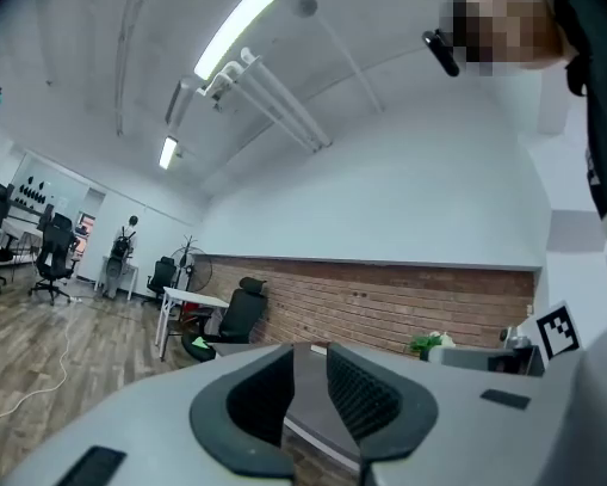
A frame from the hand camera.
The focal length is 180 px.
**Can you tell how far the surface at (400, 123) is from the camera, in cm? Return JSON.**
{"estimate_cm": 143.1}

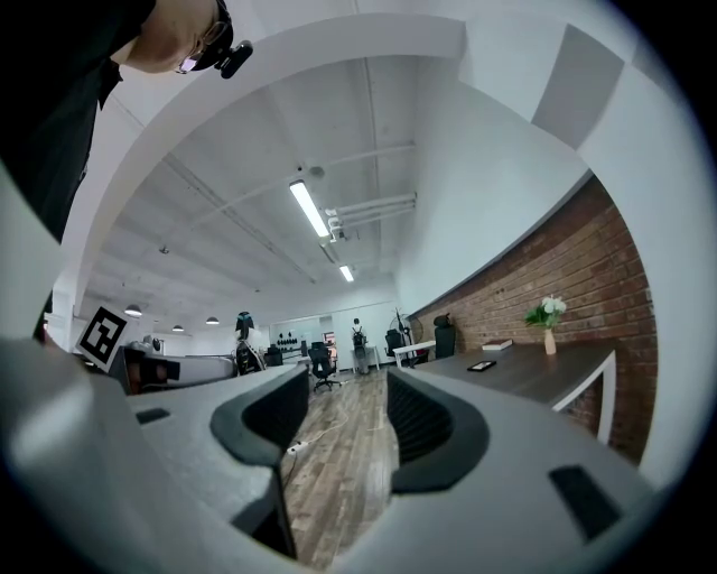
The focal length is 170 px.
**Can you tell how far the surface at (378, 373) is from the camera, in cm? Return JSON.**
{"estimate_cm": 445.3}

